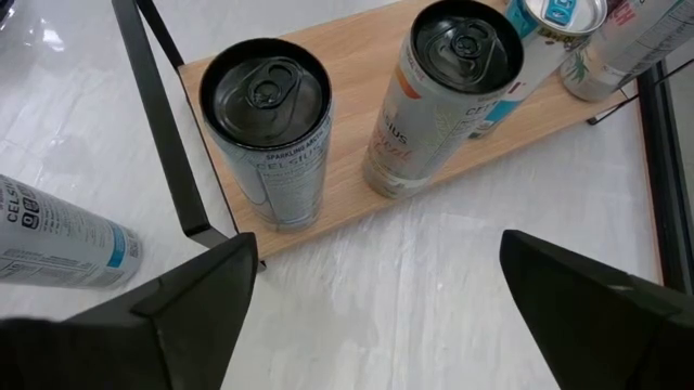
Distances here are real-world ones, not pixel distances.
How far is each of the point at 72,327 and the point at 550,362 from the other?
0.325 ft

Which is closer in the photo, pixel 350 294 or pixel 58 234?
pixel 58 234

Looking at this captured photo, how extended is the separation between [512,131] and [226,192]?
0.873ft

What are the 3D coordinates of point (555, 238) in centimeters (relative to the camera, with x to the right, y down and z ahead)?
(21.0, 4.3, 35.1)

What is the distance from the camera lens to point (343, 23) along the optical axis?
0.35m

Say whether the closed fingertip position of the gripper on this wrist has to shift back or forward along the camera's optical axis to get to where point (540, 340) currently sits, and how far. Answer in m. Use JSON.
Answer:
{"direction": "back", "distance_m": 0.019}

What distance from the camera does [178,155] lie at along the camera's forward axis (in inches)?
6.18

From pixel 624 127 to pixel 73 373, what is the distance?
517 millimetres

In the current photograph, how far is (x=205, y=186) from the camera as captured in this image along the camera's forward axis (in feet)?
1.10

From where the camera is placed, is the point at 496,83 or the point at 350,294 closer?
the point at 496,83

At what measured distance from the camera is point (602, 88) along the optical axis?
12.97 inches

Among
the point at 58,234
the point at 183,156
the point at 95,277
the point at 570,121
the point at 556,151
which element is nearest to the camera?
the point at 183,156

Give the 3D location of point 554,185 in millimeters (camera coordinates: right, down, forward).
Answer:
(220, -11, 370)

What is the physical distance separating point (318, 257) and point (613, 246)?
0.30m

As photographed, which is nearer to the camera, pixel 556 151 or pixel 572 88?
pixel 572 88

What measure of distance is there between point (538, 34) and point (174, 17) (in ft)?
1.24

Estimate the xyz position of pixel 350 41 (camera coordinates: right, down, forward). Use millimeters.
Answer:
(4, -152, 345)

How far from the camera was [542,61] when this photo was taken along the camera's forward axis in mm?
221

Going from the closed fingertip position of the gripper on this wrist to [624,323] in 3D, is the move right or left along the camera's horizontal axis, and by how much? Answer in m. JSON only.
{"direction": "right", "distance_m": 0.043}

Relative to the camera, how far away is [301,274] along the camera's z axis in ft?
1.04

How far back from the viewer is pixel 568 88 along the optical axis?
1.145 feet

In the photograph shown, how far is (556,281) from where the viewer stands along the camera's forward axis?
0.278 ft

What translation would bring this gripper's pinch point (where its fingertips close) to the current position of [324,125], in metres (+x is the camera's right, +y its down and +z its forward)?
(-0.020, -0.048, 0.038)

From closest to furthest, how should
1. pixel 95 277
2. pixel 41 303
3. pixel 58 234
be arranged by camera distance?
pixel 58 234
pixel 95 277
pixel 41 303

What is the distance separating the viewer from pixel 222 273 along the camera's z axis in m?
0.08

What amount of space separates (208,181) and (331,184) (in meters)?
0.13

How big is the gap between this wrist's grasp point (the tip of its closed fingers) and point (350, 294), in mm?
218
